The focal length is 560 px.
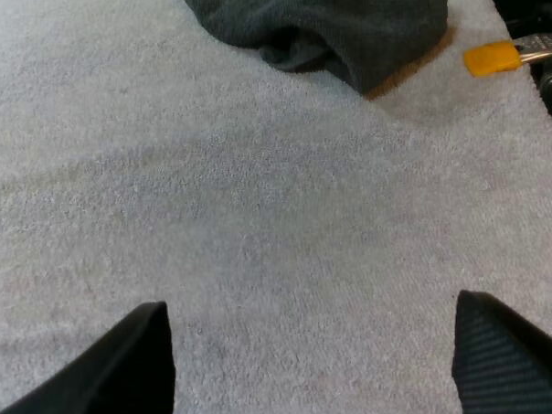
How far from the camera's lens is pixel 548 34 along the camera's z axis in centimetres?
40.2

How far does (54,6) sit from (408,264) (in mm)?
449

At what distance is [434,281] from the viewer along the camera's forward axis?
30.0 cm

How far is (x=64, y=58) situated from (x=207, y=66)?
139 mm

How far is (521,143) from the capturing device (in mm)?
347

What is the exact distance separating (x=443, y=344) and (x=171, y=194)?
197 mm

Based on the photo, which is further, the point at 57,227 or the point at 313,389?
the point at 57,227

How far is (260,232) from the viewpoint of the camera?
0.341 meters

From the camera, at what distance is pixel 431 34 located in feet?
1.293

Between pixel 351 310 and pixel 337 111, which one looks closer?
pixel 351 310

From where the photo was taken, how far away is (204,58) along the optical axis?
18.22 inches

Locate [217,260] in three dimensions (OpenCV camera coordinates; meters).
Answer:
(-0.035, 0.032, 0.334)

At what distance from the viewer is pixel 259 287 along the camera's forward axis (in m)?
0.317

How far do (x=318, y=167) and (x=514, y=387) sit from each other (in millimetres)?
280

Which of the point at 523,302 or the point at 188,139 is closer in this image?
the point at 523,302

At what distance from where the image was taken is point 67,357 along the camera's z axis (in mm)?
312

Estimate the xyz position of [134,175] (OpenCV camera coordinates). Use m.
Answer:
(-0.099, -0.022, 0.392)

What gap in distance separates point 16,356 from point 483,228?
274 mm

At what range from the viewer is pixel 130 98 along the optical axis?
1.467ft

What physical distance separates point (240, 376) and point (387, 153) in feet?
0.558

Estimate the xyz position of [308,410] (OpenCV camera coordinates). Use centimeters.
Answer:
(1.6, 9.9, 26.9)
